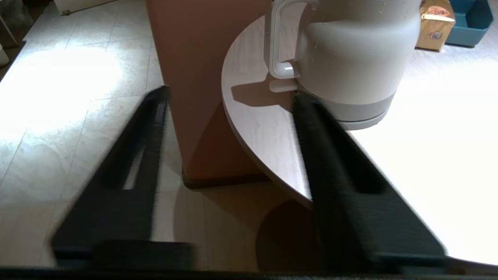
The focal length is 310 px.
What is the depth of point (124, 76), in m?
1.722
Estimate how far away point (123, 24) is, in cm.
211.9
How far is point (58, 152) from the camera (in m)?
1.377
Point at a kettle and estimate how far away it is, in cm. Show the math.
Pixel: (352, 41)
Opposite edges: (271, 2), (411, 55)
Size in the image = sqrt((411 - 271)^2 + (55 - 2)^2) = 150 px
Physical size: about 17.4 cm
Depth = focal length * physical size / size in the image = 310 * 17.4 / 150 = 36.0 cm
